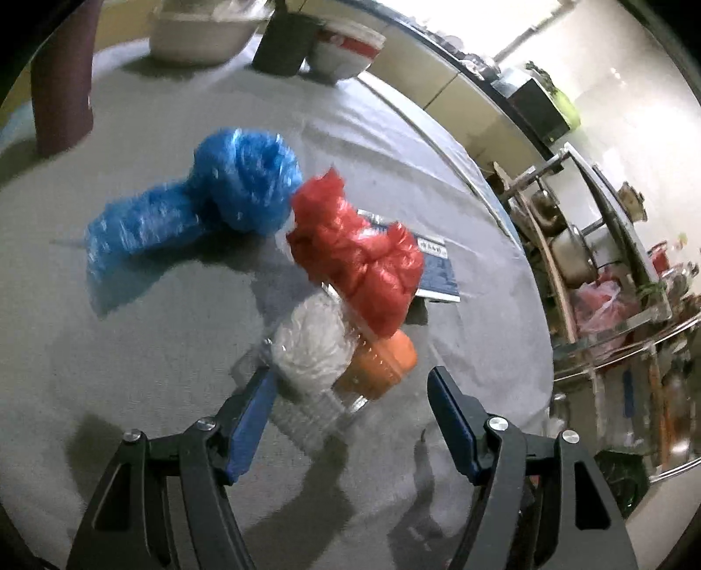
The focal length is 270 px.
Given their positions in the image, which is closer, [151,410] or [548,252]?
[151,410]

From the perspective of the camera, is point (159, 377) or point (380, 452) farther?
point (380, 452)

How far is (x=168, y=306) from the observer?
125 mm

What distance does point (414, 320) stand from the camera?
215 mm

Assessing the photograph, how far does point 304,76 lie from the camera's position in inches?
11.99

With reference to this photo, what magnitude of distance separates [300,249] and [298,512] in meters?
0.147

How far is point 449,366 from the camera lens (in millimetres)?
217

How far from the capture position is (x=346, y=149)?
263 mm

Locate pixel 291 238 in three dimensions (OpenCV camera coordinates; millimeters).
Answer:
(-30, -31, 131)

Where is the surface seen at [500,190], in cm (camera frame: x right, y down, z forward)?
(76.3, -55.7, 113.4)

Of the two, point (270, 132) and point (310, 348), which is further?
point (270, 132)

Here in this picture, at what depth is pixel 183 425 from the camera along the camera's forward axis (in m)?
0.108

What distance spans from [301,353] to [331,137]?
246mm

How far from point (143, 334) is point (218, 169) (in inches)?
3.73

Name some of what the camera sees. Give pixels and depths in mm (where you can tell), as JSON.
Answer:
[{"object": "flat dark blue carton", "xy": [433, 272], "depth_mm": 192}, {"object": "grey cloth-covered round table", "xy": [144, 333], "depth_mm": 113}, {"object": "clear plastic clamshell container", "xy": [320, 407]}, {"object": "scrunched blue plastic bag", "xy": [205, 206], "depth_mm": 125}, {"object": "white crumpled wad", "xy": [313, 346], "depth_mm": 121}, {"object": "crumpled red plastic bag", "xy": [359, 254], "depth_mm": 117}]

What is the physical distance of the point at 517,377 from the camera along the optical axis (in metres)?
0.271

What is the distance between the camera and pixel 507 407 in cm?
24.1

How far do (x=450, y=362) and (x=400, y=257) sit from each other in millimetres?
133
